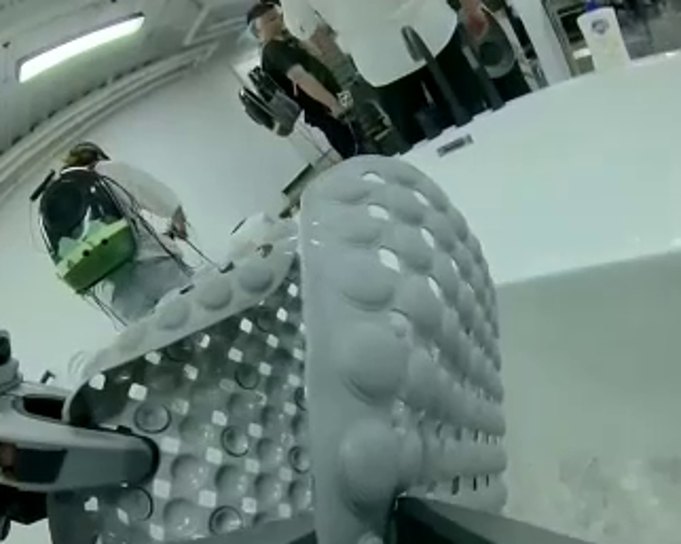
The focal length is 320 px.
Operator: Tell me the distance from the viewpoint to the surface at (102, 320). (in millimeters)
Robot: Looks like 2718 millimeters.
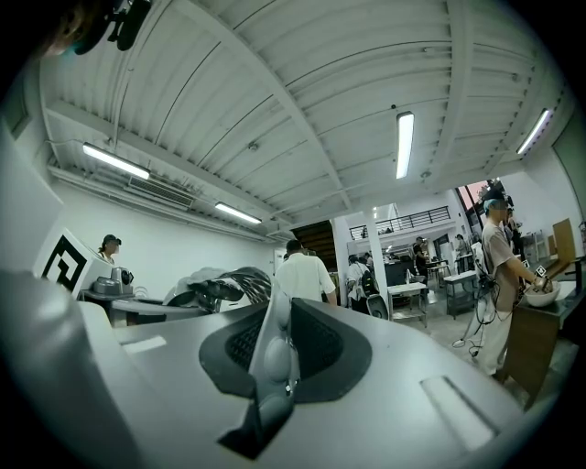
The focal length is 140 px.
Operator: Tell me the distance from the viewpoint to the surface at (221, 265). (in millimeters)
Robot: Looks like 3415 millimeters.
